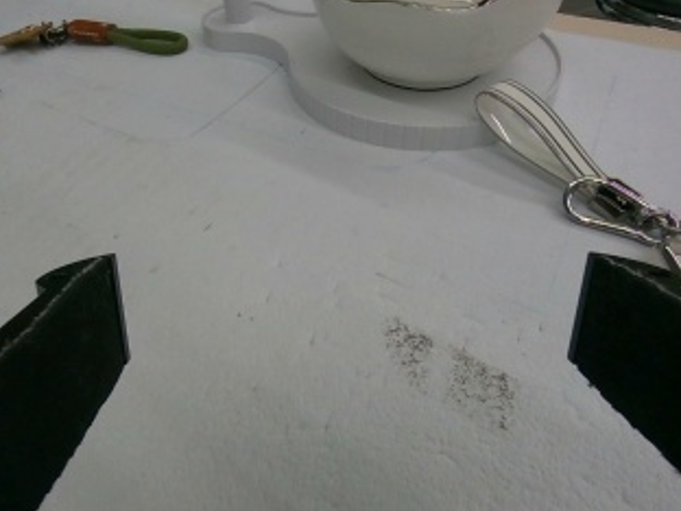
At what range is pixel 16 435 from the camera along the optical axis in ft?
0.187

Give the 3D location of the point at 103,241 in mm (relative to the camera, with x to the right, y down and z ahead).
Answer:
(-112, -7, 216)

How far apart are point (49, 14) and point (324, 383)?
0.431m

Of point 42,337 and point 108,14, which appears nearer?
point 42,337

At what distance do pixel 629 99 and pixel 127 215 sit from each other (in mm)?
293

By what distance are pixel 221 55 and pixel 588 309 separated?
0.318 meters

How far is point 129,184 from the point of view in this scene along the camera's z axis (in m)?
0.243

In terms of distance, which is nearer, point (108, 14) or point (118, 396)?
point (118, 396)

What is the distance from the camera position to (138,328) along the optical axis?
0.185 m

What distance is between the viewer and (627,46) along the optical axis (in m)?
0.337

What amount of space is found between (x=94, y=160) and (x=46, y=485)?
0.767ft

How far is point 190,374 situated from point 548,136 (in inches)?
7.51

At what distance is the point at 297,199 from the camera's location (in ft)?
0.771

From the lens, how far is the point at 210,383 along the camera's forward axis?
170 millimetres

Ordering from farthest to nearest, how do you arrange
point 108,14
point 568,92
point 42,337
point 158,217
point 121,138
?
point 108,14 > point 568,92 > point 121,138 > point 158,217 > point 42,337

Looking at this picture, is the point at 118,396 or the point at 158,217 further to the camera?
the point at 158,217

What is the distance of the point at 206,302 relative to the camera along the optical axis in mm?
194

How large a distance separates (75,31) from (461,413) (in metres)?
0.380

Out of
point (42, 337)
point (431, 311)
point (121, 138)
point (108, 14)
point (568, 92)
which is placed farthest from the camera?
point (108, 14)

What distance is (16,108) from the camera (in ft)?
0.968

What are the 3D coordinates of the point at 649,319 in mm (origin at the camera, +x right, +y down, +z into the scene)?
(49, 10, 80)

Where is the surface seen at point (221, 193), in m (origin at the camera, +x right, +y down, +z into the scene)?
(-0.061, -0.032, 0.238)

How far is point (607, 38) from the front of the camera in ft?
1.139
